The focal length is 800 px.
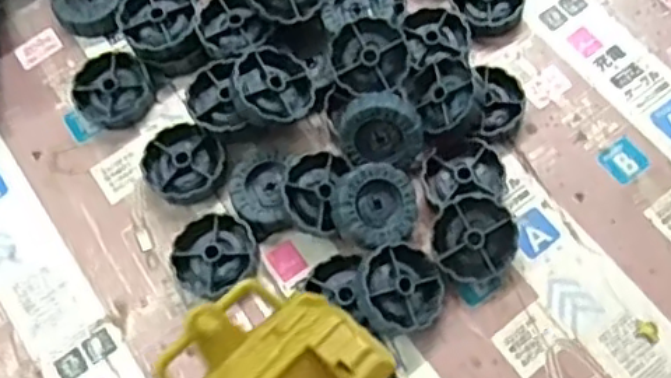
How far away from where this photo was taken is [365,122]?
369 mm

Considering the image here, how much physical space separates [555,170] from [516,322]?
0.258ft

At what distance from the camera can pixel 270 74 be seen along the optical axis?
38.5 cm

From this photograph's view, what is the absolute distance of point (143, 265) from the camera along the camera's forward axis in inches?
15.39

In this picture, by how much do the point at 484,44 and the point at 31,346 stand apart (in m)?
0.27

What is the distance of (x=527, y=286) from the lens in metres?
0.36

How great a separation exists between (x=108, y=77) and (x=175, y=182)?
0.229 feet

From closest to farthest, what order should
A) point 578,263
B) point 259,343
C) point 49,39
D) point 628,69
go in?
point 259,343 < point 578,263 < point 628,69 < point 49,39

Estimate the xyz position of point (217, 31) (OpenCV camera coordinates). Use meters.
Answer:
(-0.059, -0.080, 0.412)

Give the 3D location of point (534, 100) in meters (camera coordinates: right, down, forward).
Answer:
(0.102, -0.045, 0.398)

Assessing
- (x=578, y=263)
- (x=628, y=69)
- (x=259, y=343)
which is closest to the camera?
(x=259, y=343)

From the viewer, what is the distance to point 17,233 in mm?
410

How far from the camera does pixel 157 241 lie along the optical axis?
395mm

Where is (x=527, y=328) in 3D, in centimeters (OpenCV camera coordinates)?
(8.7, 6.3, 35.4)

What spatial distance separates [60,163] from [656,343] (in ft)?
0.99

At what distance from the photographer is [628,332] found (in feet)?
1.14

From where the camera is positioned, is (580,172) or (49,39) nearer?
(580,172)

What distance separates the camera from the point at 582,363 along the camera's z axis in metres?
0.34

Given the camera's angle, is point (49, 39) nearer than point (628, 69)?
No

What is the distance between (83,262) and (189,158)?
0.07 meters

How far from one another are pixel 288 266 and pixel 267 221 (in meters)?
0.02

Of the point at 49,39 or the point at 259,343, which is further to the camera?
the point at 49,39

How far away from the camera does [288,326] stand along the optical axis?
0.21 m
